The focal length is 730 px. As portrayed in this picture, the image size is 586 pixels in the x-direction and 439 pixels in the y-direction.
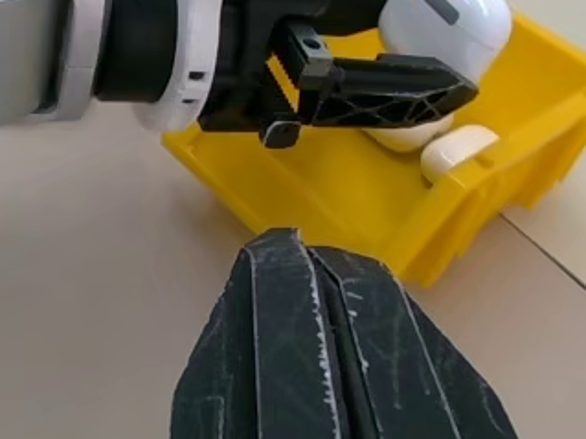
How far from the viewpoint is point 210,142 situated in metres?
0.287

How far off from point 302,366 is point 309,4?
0.184 metres

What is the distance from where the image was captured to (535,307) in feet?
1.066

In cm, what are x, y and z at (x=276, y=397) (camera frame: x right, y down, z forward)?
(-0.1, 1.5, 6.2)

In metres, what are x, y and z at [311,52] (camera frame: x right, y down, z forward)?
(0.006, -0.051, 0.224)

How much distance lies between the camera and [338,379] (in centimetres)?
6.5

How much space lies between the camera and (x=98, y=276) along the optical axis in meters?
0.276

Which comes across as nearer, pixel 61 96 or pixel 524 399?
pixel 61 96

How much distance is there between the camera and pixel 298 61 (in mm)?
225

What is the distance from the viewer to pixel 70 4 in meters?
0.196

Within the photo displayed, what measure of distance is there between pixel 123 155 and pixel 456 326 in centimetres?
16.3

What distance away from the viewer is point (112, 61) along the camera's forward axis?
0.696 ft

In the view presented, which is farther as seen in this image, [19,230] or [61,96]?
[19,230]

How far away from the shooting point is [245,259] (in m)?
0.080

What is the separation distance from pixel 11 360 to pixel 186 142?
106 millimetres

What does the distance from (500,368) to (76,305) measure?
0.553 ft

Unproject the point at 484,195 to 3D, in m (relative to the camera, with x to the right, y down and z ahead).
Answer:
(0.070, -0.008, 0.268)

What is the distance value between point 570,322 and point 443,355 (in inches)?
10.95

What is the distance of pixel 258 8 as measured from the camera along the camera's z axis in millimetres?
221

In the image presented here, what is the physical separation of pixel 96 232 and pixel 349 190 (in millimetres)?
122
